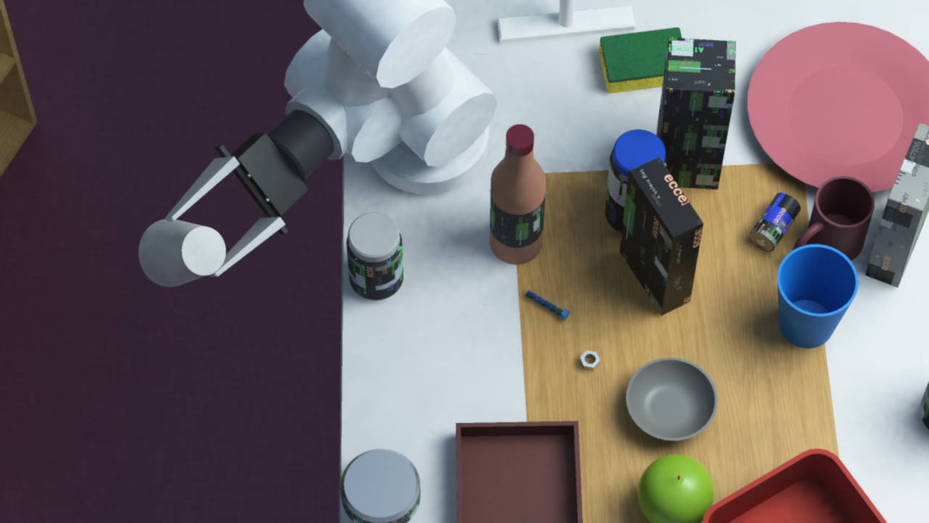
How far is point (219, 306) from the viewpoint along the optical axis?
12.489ft

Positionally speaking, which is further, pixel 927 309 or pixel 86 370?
pixel 86 370

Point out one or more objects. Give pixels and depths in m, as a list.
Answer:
- can (380,487): 2.742 m
- box (660,236): 2.752 m

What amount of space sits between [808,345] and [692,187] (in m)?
0.24

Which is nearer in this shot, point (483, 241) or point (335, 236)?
point (483, 241)

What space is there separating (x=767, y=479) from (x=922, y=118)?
0.52m

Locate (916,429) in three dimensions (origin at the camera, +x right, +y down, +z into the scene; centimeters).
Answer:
(49.2, 18.3, 281.2)

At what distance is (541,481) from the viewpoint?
9.120 ft

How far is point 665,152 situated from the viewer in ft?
9.23

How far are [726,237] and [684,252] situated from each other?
174 millimetres

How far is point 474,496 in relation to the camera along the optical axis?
277.1 cm

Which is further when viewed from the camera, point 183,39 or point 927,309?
point 183,39

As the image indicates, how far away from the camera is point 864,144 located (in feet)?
9.77

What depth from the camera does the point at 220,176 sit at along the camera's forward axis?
9.021 feet

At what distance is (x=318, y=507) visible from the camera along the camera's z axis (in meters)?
3.66

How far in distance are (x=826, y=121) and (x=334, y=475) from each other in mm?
1027

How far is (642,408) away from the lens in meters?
2.82

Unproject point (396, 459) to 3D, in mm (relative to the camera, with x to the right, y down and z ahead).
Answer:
(-72, 211, 2757)
